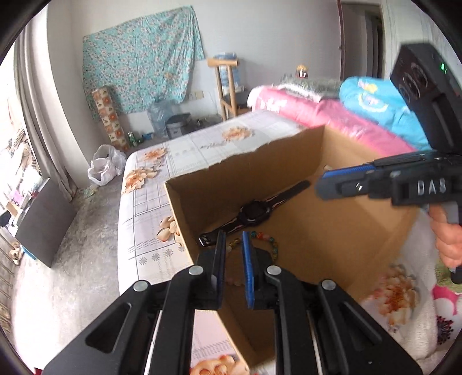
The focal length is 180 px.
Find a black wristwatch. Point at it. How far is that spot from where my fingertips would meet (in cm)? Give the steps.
Where the fingertips would meet: at (231, 240), depth ≈ 13.1 cm
Black wristwatch: at (254, 214), depth ≈ 27.9 cm
Forward = object depth − fingertip depth = 27.9 − 13.1 = 14.8 cm
Right of the fingertips ≈ 3.6 cm
Down from the fingertips ≈ -0.3 cm
Distance = √(forward² + right² + down²) = √(14.8² + 3.6² + (-0.3)²) = 15.2 cm
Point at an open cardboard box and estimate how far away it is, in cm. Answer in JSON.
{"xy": [317, 230], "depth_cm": 25.7}
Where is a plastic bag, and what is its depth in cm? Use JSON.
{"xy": [105, 167], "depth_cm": 121.9}
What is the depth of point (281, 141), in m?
0.272
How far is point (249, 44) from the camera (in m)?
1.475
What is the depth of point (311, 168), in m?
0.343
